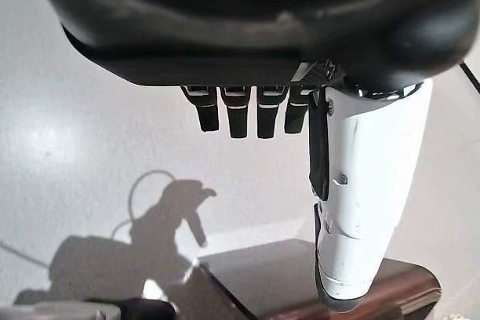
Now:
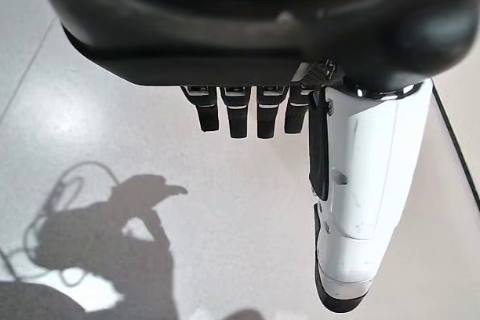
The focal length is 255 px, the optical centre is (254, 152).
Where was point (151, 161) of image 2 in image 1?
[110, 141]
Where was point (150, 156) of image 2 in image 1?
[106, 137]
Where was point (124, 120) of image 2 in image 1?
[67, 114]
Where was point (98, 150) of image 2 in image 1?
[55, 149]
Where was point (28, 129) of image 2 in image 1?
out of view
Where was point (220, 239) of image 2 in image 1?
[203, 184]
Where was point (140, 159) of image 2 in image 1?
[98, 143]
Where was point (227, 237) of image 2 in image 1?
[208, 180]
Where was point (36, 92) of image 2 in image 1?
out of view
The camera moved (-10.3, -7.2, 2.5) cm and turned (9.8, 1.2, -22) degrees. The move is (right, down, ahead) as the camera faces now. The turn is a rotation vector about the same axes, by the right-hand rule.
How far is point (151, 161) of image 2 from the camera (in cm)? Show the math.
In image 1: (110, 141)
Lens distortion: small
With the camera's turn undone = (110, 141) rotated by (-9.8, -1.2, 22) degrees = (111, 129)
Shift in x = 111 - 151 = -40 px
Pixels from centre = 111 - 254 = -143 px
Depth = (focal length * move right - pixels from centre * move ahead) / shift = (255 * (-10.3) - (-143) * 2.5) / (-40) = (-2626.5 - (-357.5)) / (-40) = -2269 / (-40) = 56.7 cm
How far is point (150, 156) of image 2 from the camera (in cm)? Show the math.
In image 1: (106, 137)
Lens distortion: small
With the camera's turn undone = (106, 137) rotated by (-9.8, -1.2, 22) degrees = (109, 124)
Shift in x = 109 - 150 = -41 px
Pixels from centre = 109 - 254 = -145 px
Depth = (focal length * move right - pixels from centre * move ahead) / shift = (255 * (-10.3) - (-145) * 2.5) / (-41) = (-2626.5 - (-362.5)) / (-41) = -2264 / (-41) = 55.2 cm
